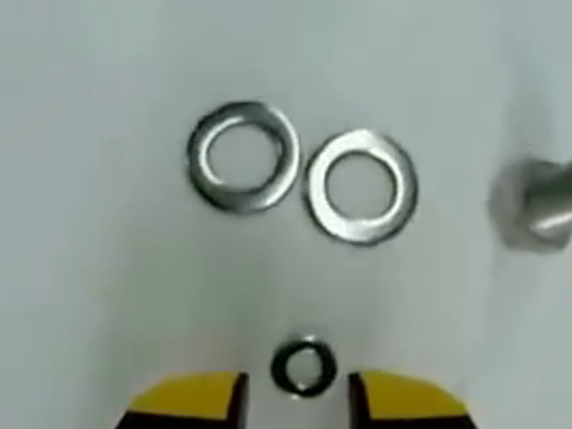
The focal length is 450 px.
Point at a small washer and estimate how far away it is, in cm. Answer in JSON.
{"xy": [284, 368], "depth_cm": 12.4}
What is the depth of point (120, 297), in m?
0.128
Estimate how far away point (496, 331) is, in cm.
12.6
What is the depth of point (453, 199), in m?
0.136
